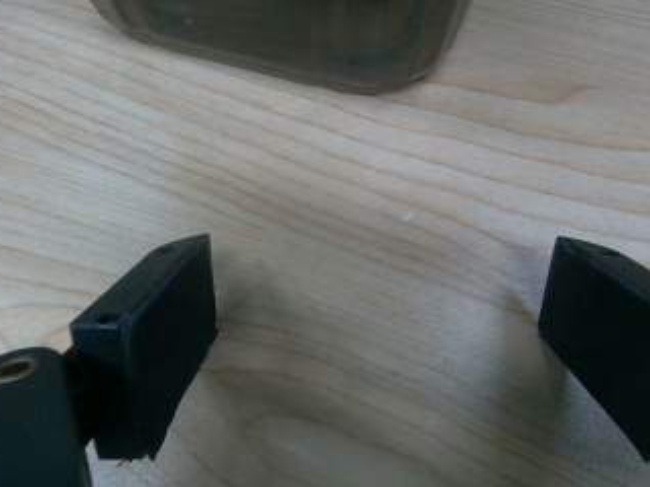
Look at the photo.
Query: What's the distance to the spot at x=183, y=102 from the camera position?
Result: Approximately 14 centimeters.
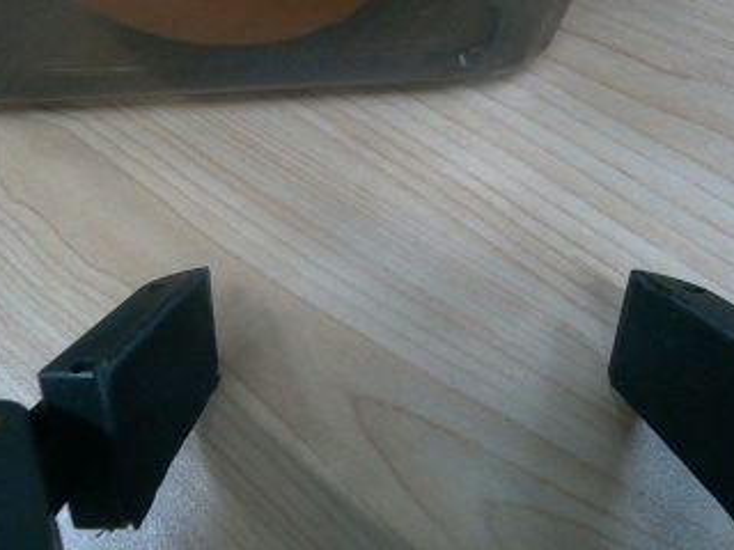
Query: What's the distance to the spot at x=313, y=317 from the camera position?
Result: Approximately 11 centimeters.
